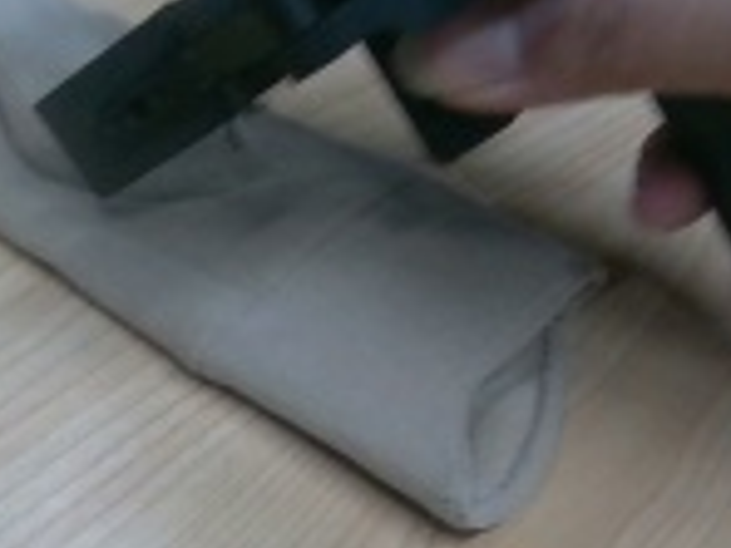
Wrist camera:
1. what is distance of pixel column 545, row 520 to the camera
191 mm.
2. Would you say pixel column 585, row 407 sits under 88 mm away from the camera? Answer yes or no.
No.
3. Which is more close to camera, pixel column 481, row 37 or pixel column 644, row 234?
Pixel column 481, row 37.
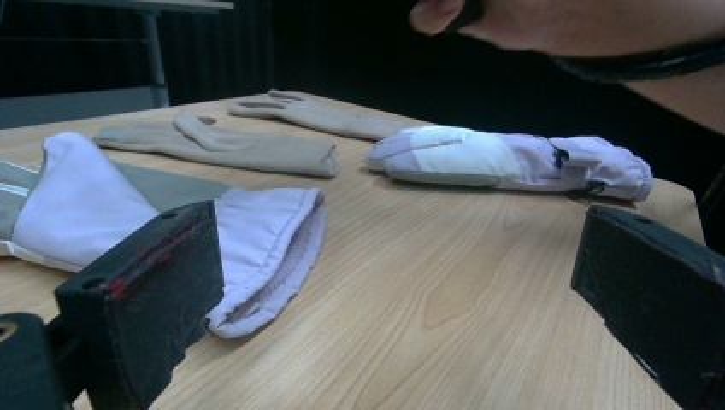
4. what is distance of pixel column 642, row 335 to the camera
70 mm.
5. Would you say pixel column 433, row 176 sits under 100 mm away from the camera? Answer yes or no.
No.
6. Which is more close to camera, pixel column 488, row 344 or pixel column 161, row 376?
Pixel column 161, row 376.
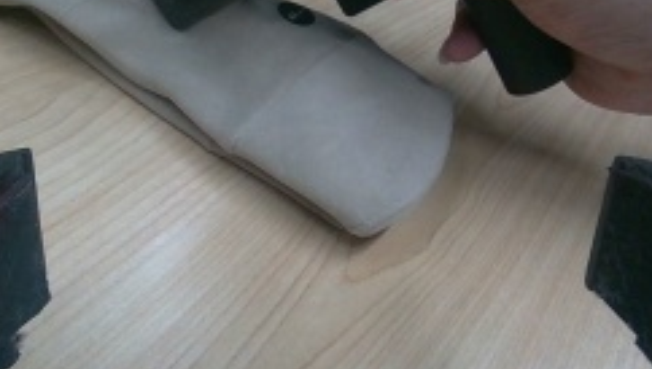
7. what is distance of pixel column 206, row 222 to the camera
186 mm.
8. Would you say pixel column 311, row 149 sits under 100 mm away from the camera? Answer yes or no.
No.
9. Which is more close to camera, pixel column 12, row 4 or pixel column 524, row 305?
Pixel column 524, row 305.
